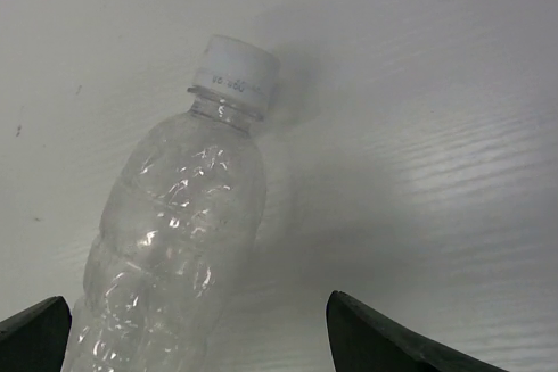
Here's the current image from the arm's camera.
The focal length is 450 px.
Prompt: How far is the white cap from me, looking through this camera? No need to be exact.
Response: The white cap sits about 0.17 meters away.

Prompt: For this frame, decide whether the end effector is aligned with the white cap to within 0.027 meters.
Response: no

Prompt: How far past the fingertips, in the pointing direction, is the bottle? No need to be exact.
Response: Close to 0.05 meters.

